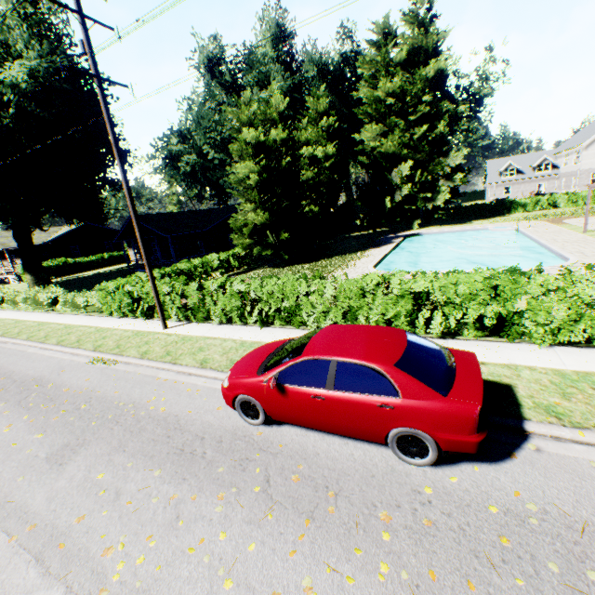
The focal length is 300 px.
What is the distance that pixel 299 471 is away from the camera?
473cm

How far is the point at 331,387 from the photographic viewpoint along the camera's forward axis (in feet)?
16.0

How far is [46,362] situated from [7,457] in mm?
5825

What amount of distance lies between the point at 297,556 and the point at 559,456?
13.2 feet

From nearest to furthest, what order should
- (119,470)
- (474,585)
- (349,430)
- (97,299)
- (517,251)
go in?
(474,585)
(349,430)
(119,470)
(97,299)
(517,251)

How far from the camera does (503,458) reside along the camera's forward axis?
448 cm

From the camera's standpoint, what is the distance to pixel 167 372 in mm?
8703

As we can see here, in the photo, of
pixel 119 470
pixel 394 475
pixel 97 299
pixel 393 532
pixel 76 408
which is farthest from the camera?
pixel 97 299

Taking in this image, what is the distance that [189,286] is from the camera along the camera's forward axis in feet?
39.3

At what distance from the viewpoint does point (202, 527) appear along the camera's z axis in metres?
4.06

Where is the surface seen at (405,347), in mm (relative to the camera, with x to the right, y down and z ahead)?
(1795, 824, 4930)

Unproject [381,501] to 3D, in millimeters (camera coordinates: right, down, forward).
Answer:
(1156, 2803, 4086)

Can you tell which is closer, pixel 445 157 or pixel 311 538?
pixel 311 538

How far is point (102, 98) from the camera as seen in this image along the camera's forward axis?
9.90 m

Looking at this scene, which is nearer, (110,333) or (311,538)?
(311,538)

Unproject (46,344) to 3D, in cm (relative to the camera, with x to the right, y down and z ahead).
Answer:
(-1038, 194, 1232)

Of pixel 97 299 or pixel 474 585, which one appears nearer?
pixel 474 585

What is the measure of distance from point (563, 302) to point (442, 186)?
1238 inches

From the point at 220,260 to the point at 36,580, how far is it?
19.5m

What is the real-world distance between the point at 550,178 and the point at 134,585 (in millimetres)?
71145

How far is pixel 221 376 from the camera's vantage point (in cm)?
788

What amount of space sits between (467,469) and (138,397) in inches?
287

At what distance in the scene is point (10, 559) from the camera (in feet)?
13.1
